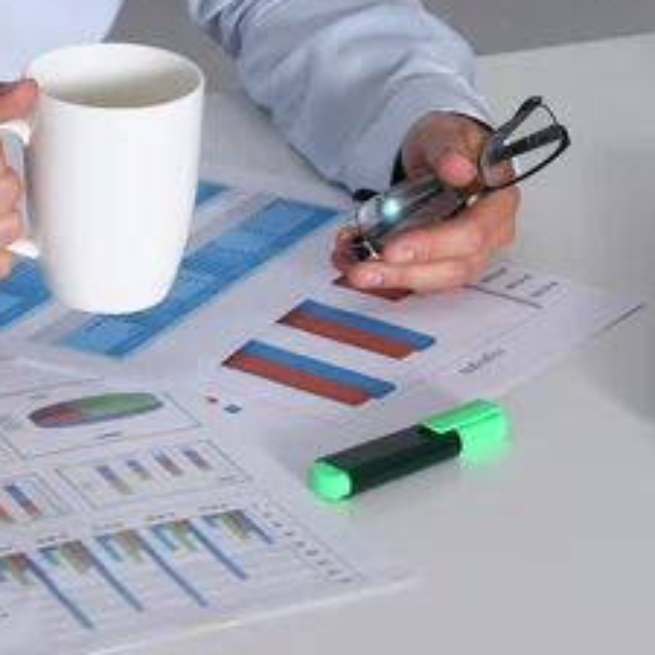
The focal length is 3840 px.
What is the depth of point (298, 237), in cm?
193.9
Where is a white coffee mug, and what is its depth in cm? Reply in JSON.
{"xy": [112, 173], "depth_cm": 169.2}
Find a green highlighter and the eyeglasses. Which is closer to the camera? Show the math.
Green highlighter: at (409, 449), depth ≈ 168.9 cm
Eyeglasses: at (493, 176), depth ≈ 192.9 cm
Depths: 168.9 < 192.9
Closer to the camera: green highlighter
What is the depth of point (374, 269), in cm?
185.8
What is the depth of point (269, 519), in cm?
165.3
